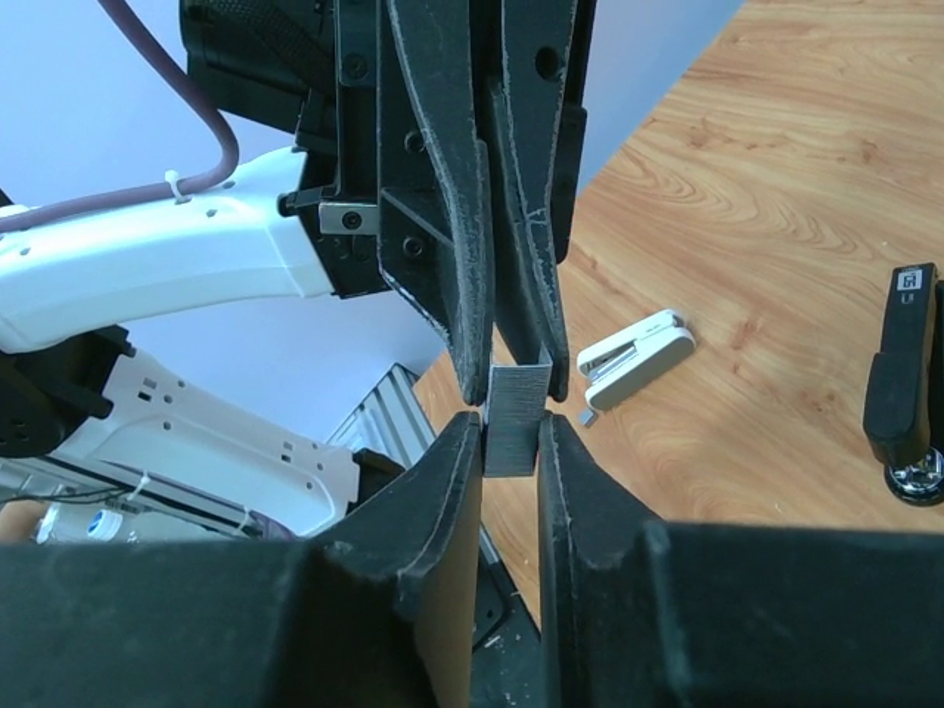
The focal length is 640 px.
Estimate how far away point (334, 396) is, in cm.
83.7
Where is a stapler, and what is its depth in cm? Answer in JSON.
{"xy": [910, 391], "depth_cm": 34.1}
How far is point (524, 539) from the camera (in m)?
0.557
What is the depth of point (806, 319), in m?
0.478
